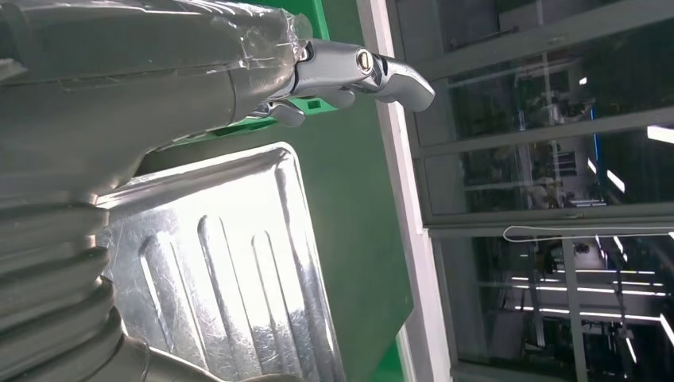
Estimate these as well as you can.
The spot at (283, 170) to the spot at (322, 330), how far (inches)? Digits only.
Answer:
6.6
Depth estimate for the spot at (322, 330), please. Measure in inches. Digits only.
Answer:
13.7
How far from the camera would you say the spot at (283, 170) is (inches)? Digits only.
Answer:
12.1
